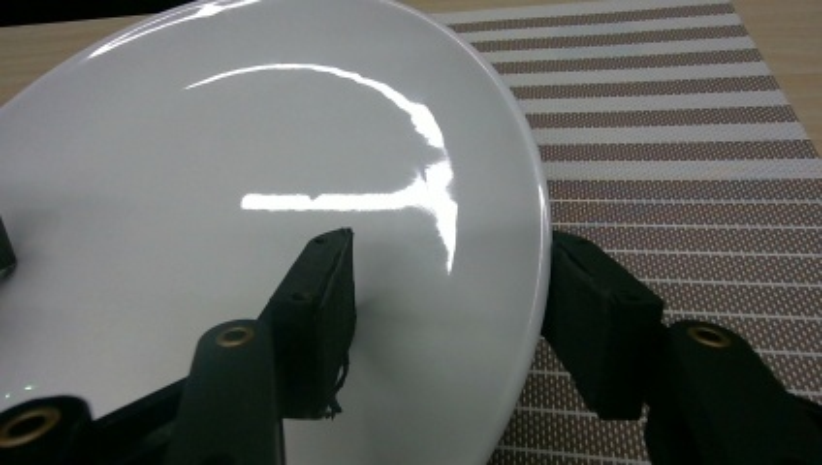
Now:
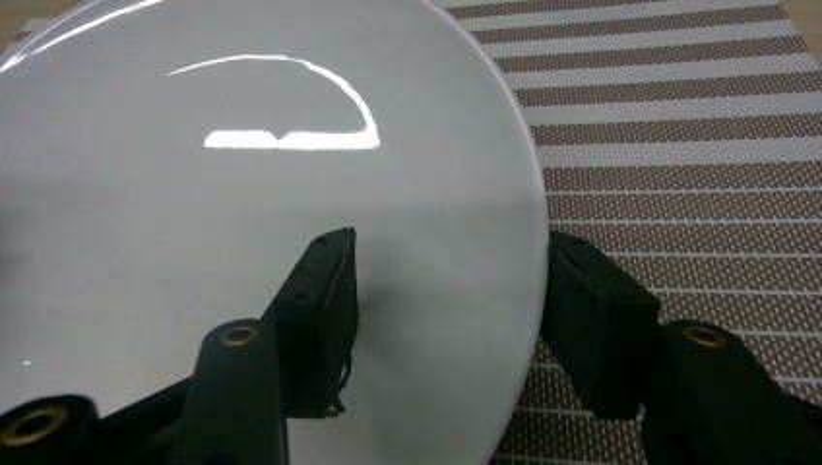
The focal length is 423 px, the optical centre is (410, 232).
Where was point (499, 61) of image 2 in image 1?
[515, 88]
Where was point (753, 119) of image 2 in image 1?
[732, 143]
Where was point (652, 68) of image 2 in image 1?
[648, 99]
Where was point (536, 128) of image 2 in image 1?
[548, 147]
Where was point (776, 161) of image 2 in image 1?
[751, 179]
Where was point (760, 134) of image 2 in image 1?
[739, 156]
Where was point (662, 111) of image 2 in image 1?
[656, 135]
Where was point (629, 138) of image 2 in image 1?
[628, 157]
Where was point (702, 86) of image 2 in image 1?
[691, 115]
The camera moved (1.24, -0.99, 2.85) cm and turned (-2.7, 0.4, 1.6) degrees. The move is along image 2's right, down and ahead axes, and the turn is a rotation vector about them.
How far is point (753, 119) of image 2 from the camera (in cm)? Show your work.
In image 1: (732, 143)
Lens distortion: small
Without the rotation = (732, 143) rotated by (2.7, -0.4, -1.6) degrees = (728, 113)
Disparity in x = 728 - 753 = -25 px
Pixels from centre = 728 - 410 = 318 px
Depth = (focal length · move right - pixels from centre · move ahead) / disparity = (423 · 1.24 - 318 · 2.85) / (-25) = (524.52 - 906.3) / (-25) = -381.78 / (-25) = 15.3 cm
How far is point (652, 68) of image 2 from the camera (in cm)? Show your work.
In image 1: (648, 99)
Lens distortion: small
Without the rotation = (648, 99) rotated by (2.7, -0.4, -1.6) degrees = (644, 71)
Disparity in x = 644 - 652 = -8 px, too small to triangulate
Depth ≈ 18.1 cm
